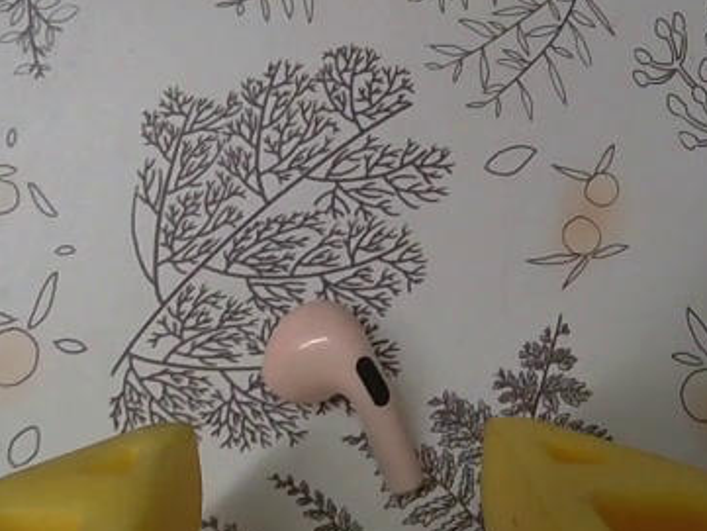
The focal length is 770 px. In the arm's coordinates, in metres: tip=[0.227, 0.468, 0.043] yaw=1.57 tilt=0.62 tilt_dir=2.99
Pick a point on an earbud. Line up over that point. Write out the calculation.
Earbud: pixel (320, 357)
Spot straight below the gripper: (320, 421)
Offset right in the image ≈ -0.001 m
Offset up in the image ≈ 0.011 m
Image right, in the arm's axes = (cos(yaw), sin(yaw)) = (cos(1.57), sin(1.57)) = (0.001, 1.000)
Image up, in the arm's axes = (-sin(yaw), cos(yaw)) = (-1.000, 0.001)
Move = offset right × image right + offset up × image up = -0.001 × (0.001, 1.000) + 0.011 × (-1.000, 0.001) = (-0.011, -0.001) m
New position = tip + move = (0.227, 0.468) + (-0.011, -0.001) = (0.216, 0.467) m
Distance to move = √((-0.011)² + (-0.001)²) = 0.011 m
Lined up to begin with (within 0.02 m)? 0.011 < 0.02, so yes
